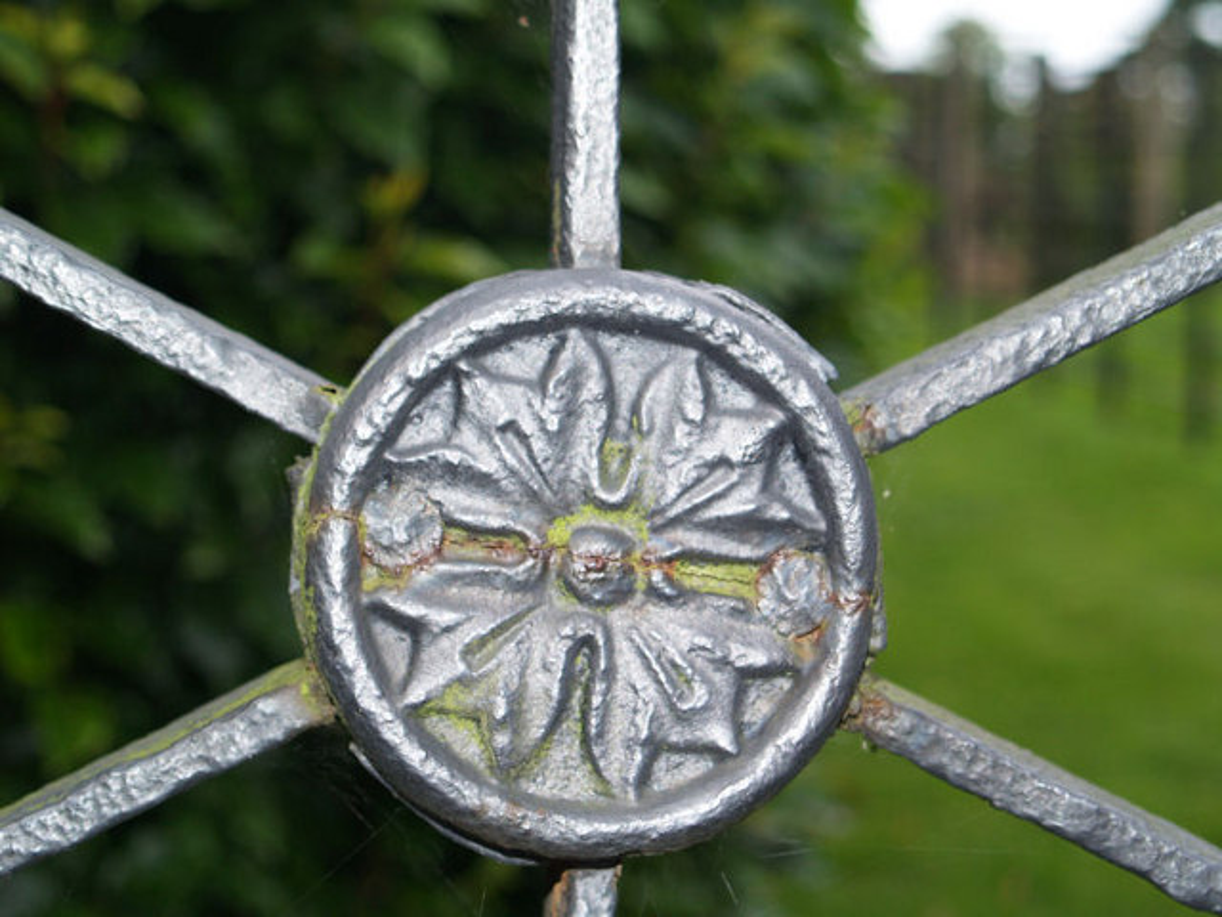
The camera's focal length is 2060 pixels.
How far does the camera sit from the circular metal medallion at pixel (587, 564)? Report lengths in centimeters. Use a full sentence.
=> In this image, the depth of the circular metal medallion at pixel (587, 564) is roughly 38.1 centimeters.
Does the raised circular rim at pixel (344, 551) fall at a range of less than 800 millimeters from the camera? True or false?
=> true
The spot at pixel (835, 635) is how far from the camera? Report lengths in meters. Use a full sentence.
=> From the lens, the spot at pixel (835, 635) is about 0.390 meters away.
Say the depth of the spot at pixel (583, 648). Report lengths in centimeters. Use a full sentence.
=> From the viewpoint of this photo, the spot at pixel (583, 648) is 38.6 centimeters away.
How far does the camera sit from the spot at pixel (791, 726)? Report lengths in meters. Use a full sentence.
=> Seen from the camera, the spot at pixel (791, 726) lies at a depth of 0.387 meters.
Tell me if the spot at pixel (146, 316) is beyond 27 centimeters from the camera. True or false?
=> true
